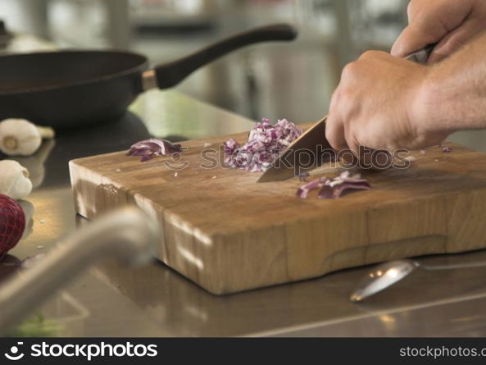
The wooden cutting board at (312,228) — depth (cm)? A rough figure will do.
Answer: 128 centimeters
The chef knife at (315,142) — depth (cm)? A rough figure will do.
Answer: 146 centimeters
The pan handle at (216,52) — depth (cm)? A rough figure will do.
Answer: 194 centimeters
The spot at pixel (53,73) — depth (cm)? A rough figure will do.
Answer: 203 centimeters
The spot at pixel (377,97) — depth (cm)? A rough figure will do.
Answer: 134 centimeters
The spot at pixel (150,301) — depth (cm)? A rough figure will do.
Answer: 126 centimeters
